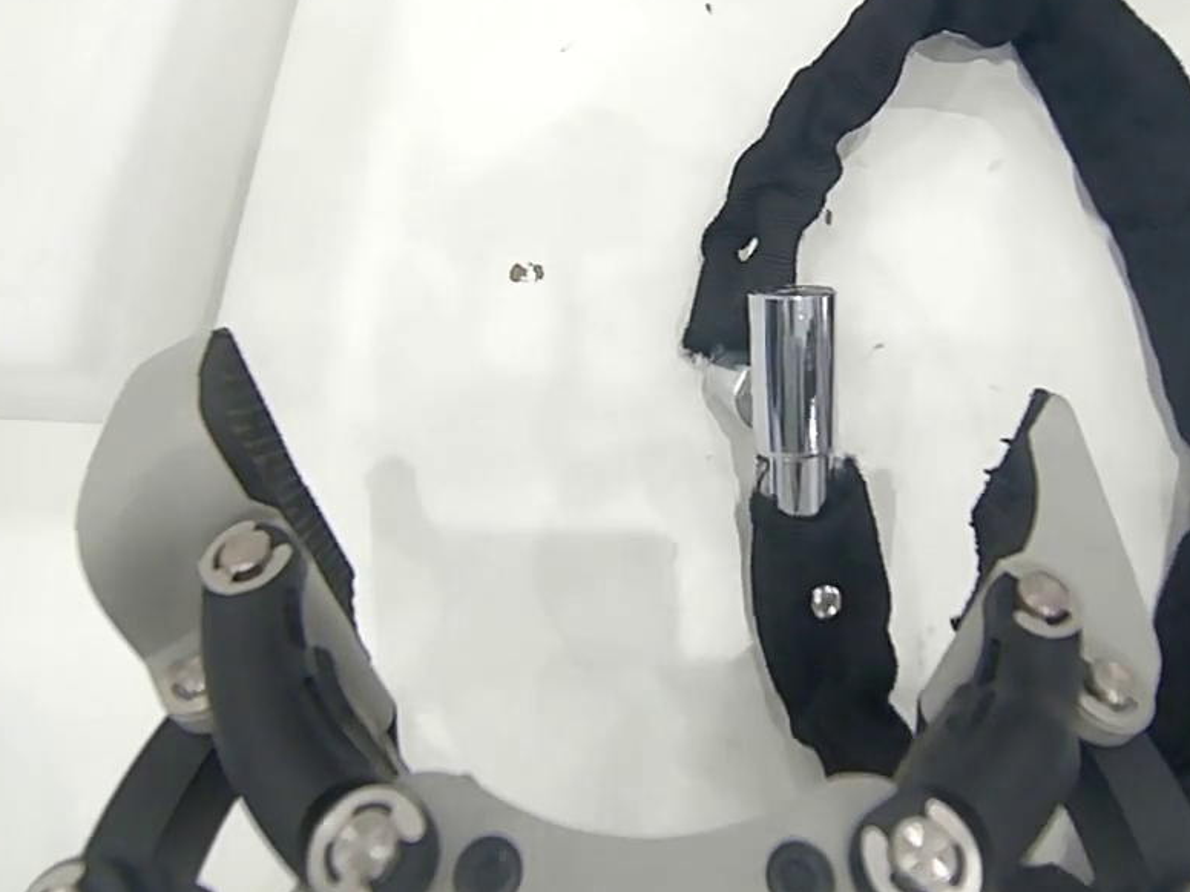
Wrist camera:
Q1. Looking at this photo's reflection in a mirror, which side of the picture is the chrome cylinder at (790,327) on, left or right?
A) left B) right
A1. A) left

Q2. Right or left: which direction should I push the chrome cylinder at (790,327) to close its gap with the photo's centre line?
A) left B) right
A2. A) left

